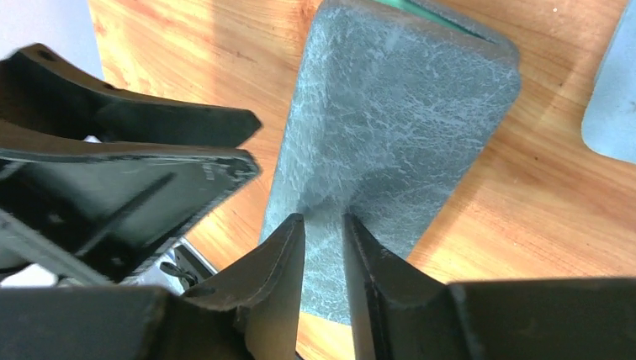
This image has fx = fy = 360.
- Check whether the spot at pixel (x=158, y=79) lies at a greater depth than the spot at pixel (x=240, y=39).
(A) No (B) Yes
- B
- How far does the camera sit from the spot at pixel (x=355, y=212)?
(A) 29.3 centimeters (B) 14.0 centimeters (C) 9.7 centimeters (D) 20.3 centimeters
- B
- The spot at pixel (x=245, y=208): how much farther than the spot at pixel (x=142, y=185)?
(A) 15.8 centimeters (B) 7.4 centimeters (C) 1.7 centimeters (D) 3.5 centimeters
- A
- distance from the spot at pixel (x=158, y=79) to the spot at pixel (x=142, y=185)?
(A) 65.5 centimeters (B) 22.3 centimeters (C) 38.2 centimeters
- B
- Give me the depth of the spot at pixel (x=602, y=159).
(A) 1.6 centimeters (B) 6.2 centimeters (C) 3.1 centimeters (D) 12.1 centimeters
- D
